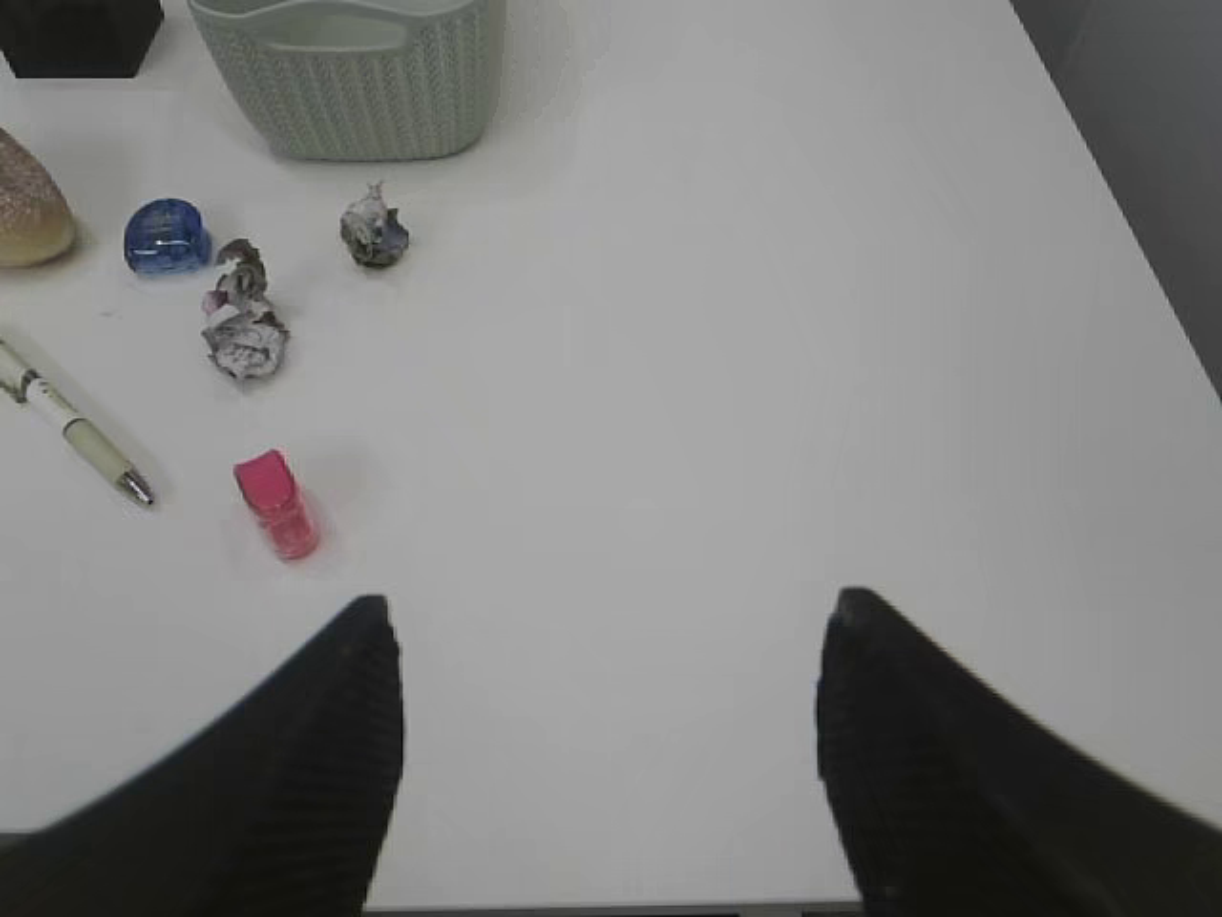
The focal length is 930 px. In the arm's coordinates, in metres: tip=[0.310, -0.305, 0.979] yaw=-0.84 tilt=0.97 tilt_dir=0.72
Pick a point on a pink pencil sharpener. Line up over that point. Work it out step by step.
Pink pencil sharpener: pixel (277, 505)
Spot straight below the gripper: (584, 850)
Offset right in the image: about -0.113 m
Offset up in the image: about 0.115 m
Image right, in the arm's axes = (cos(yaw), sin(yaw)) = (cos(-0.84), sin(-0.84)) = (0.667, -0.745)
Image up, in the arm's axes = (-sin(yaw), cos(yaw)) = (0.745, 0.667)
Move = offset right * image right + offset up * image up = -0.113 * (0.667, -0.745) + 0.115 * (0.745, 0.667) = (0.010, 0.161) m
Target = tip + move = (0.310, -0.305) + (0.010, 0.161) = (0.320, -0.144) m
Length of the move = sqrt(0.010^2 + 0.161^2) = 0.161 m
Lined up before the move (within 0.02 m)? 0.161 >= 0.02, so no
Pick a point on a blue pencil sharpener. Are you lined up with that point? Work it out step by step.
Blue pencil sharpener: pixel (168, 234)
Spot straight below the gripper: (584, 850)
Offset right in the image: about -0.202 m
Offset up in the image: about 0.281 m
Image right, in the arm's axes = (cos(yaw), sin(yaw)) = (cos(-0.84), sin(-0.84)) = (0.667, -0.745)
Image up, in the arm's axes = (-sin(yaw), cos(yaw)) = (0.745, 0.667)
Move = offset right * image right + offset up * image up = -0.202 * (0.667, -0.745) + 0.281 * (0.745, 0.667) = (0.075, 0.338) m
Target = tip + move = (0.310, -0.305) + (0.075, 0.338) = (0.385, 0.033) m
Length of the move = sqrt(0.075^2 + 0.338^2) = 0.346 m
Lined up (within 0.02 m)? 0.346 >= 0.02, so no
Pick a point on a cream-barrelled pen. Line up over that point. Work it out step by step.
Cream-barrelled pen: pixel (75, 430)
Spot straight below the gripper: (584, 850)
Offset right in the image: about -0.212 m
Offset up in the image: about 0.166 m
Image right, in the arm's axes = (cos(yaw), sin(yaw)) = (cos(-0.84), sin(-0.84)) = (0.667, -0.745)
Image up, in the arm's axes = (-sin(yaw), cos(yaw)) = (0.745, 0.667)
Move = offset right * image right + offset up * image up = -0.212 * (0.667, -0.745) + 0.166 * (0.745, 0.667) = (-0.018, 0.269) m
Target = tip + move = (0.310, -0.305) + (-0.018, 0.269) = (0.292, -0.036) m
Length of the move = sqrt((-0.018)^2 + 0.269^2) = 0.270 m
Lined up before the move (within 0.02 m)? 0.270 >= 0.02, so no
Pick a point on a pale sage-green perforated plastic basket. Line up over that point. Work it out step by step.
Pale sage-green perforated plastic basket: pixel (354, 79)
Spot straight below the gripper: (584, 850)
Offset right in the image: about -0.114 m
Offset up in the image: about 0.349 m
Image right, in the arm's axes = (cos(yaw), sin(yaw)) = (cos(-0.84), sin(-0.84)) = (0.667, -0.745)
Image up, in the arm's axes = (-sin(yaw), cos(yaw)) = (0.745, 0.667)
Move = offset right * image right + offset up * image up = -0.114 * (0.667, -0.745) + 0.349 * (0.745, 0.667) = (0.184, 0.318) m
Target = tip + move = (0.310, -0.305) + (0.184, 0.318) = (0.494, 0.013) m
Length of the move = sqrt(0.184^2 + 0.318^2) = 0.367 m
Lined up before the move (within 0.02 m)? 0.367 >= 0.02, so no
